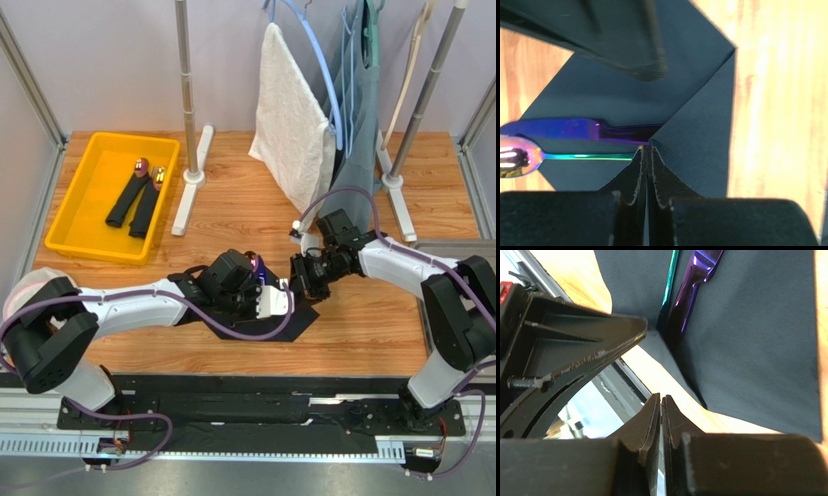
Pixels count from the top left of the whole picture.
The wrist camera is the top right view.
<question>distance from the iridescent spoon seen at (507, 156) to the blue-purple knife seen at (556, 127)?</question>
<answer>about 5.5 centimetres</answer>
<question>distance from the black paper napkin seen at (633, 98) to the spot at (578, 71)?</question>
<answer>about 5.4 centimetres</answer>
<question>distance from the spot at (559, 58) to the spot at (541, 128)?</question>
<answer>about 6.6 centimetres</answer>
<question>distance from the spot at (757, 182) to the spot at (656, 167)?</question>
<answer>about 10.5 centimetres</answer>
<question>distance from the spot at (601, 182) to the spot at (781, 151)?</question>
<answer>about 14.9 centimetres</answer>
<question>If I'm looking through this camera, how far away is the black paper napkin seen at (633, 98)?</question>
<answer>about 18.1 centimetres</answer>
